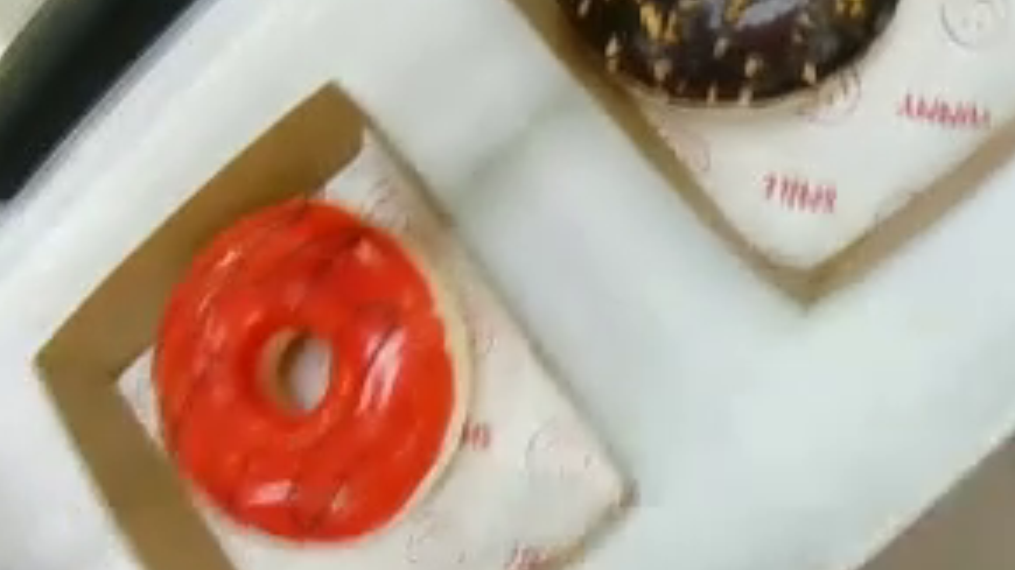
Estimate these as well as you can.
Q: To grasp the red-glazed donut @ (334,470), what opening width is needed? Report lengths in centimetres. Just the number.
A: 8.6
